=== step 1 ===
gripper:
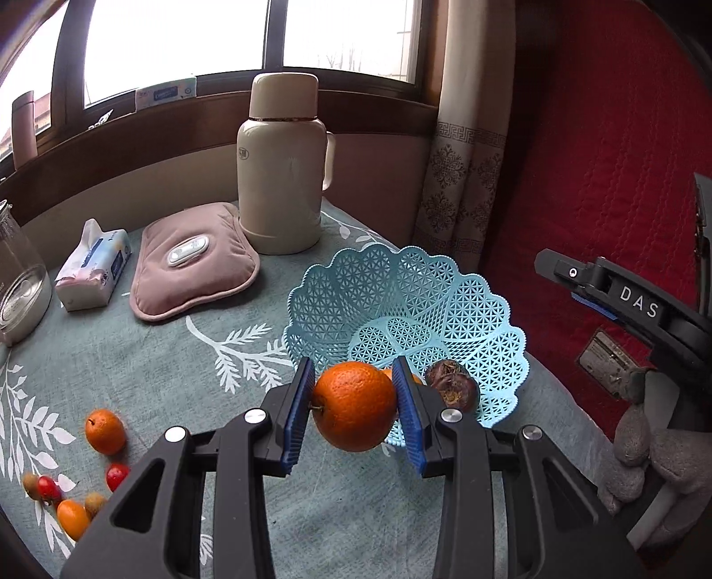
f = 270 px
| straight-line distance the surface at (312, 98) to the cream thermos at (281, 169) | 10.0 cm. |
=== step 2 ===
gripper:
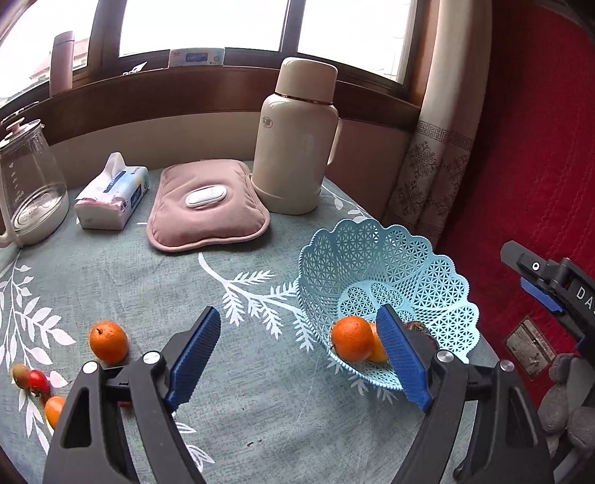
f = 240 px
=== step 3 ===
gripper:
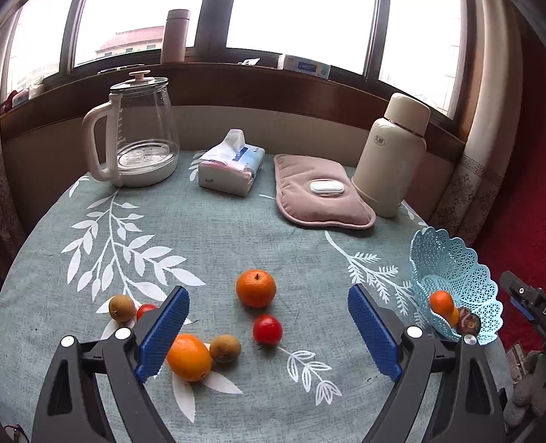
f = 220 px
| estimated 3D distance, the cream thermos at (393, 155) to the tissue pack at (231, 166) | 28.6 cm. |
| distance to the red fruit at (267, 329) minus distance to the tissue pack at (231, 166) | -17.1 cm. |
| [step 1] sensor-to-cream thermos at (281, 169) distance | 30.1 cm. |
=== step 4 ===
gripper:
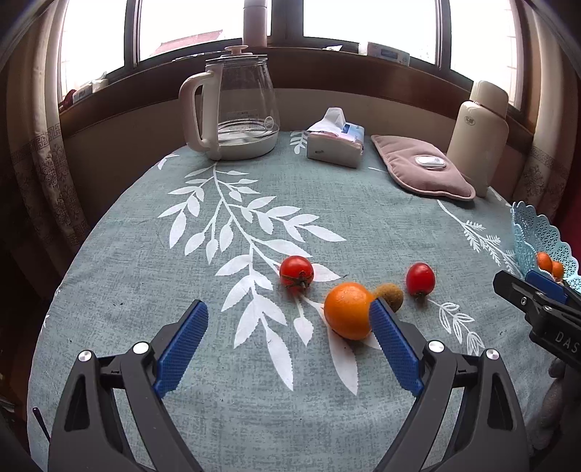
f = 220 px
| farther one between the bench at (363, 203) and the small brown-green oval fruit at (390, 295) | The bench. |
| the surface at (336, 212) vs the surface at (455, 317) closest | The surface at (455, 317). |
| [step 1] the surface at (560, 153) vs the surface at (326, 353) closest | The surface at (326, 353). |
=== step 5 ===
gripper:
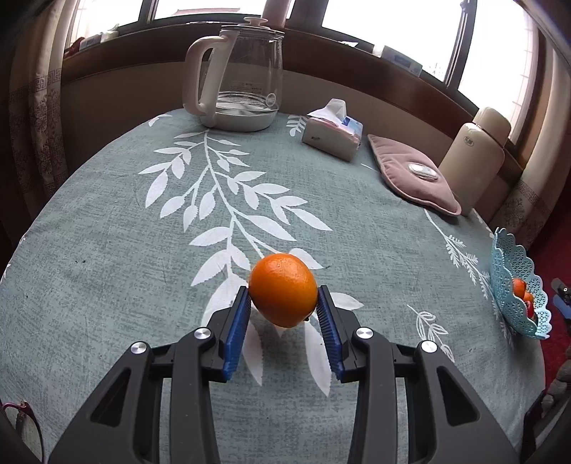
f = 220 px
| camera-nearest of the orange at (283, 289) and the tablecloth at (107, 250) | The orange. |
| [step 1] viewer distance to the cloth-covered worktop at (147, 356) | 20.9 cm. |
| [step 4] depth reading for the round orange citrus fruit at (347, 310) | 13.2 cm. |
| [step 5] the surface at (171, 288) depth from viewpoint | 13.0 cm. |
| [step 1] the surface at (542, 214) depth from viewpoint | 75.1 cm. |
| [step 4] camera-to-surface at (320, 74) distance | 43.7 cm. |
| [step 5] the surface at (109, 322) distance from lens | 9.8 cm. |
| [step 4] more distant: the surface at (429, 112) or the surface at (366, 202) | The surface at (429, 112). |
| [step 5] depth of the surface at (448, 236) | 25.6 cm. |
